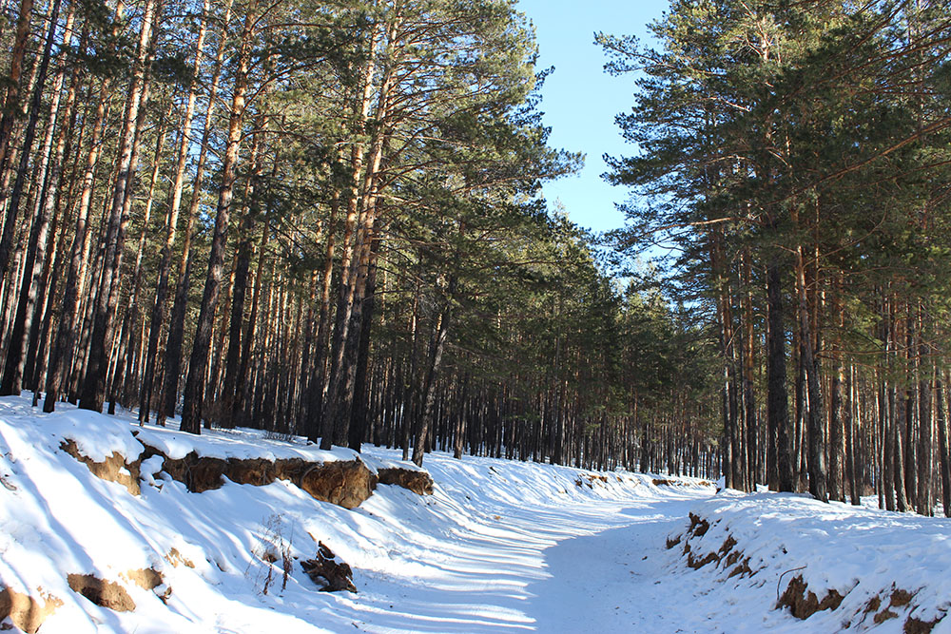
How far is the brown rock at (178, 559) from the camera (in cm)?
600.8
